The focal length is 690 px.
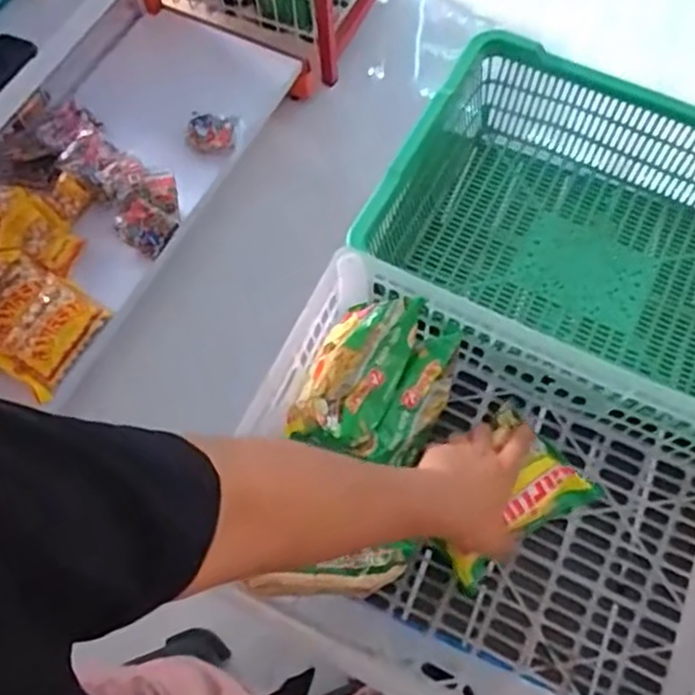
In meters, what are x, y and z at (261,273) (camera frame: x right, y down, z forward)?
(-0.277, -0.237, 2.214)

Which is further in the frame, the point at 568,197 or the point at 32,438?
the point at 568,197

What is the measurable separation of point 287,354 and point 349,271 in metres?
0.098

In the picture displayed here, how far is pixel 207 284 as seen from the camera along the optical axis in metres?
2.155

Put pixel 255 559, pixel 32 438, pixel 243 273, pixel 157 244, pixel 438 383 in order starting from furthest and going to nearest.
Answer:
1. pixel 243 273
2. pixel 157 244
3. pixel 438 383
4. pixel 255 559
5. pixel 32 438

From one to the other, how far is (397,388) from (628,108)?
436mm

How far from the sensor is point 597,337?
0.747m

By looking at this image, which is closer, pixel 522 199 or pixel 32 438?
pixel 32 438

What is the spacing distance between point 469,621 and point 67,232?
0.872m

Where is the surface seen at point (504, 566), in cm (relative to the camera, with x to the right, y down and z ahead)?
(14.8, 20.7, 65.3)

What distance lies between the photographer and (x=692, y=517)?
0.660 metres

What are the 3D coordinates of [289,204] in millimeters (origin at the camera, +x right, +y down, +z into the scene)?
(-179, -441, 2125)

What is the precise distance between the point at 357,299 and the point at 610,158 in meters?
0.380

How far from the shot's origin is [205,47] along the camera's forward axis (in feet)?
4.285

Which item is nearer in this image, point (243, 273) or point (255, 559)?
point (255, 559)

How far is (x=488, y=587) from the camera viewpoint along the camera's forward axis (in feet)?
2.121

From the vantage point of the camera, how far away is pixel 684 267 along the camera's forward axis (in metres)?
0.781

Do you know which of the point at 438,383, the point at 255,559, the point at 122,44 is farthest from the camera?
the point at 122,44

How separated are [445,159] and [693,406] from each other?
38.6 cm

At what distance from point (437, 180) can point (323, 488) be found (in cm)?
47.2

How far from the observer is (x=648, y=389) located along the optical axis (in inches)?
22.52

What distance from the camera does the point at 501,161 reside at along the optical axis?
83.7 centimetres

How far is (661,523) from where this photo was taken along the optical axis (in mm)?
662
